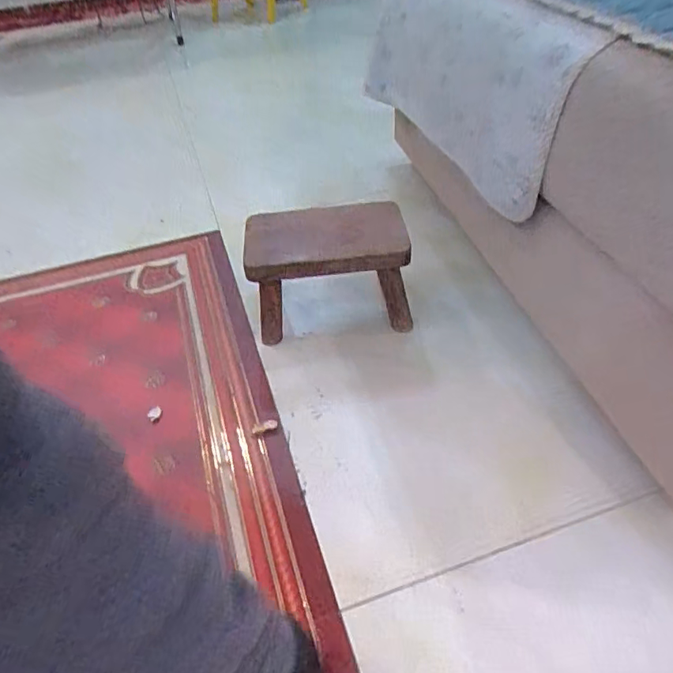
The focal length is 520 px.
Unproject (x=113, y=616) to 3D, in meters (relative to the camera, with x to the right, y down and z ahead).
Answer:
(-0.092, 0.116, 0.216)

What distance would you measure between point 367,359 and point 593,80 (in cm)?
43.0

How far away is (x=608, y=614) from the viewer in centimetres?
48.8

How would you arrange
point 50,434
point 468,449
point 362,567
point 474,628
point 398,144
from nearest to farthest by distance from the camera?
1. point 50,434
2. point 474,628
3. point 362,567
4. point 468,449
5. point 398,144

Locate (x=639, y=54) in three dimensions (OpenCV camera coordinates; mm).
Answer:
(275, -255, 472)

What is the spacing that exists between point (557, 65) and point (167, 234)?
901 mm

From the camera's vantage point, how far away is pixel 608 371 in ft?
1.89

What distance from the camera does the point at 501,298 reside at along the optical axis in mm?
765

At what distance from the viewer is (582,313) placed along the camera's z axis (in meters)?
0.60

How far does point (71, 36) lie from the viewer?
2369 millimetres

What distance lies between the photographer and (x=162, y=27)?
2401 mm

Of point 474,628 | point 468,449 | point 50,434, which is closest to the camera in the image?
point 50,434

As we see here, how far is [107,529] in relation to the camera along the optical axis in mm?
215

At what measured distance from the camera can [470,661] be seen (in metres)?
0.47

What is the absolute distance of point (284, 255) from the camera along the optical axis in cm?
71.2

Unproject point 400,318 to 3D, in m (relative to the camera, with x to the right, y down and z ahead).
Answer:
(0.101, -0.028, 0.817)

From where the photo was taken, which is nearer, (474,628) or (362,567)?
(474,628)

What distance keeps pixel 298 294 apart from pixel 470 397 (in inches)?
12.68

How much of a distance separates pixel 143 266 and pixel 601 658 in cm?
88.7

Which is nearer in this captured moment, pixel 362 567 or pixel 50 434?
pixel 50 434

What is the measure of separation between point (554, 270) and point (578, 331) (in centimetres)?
8.7

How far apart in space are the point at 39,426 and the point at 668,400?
0.53 m
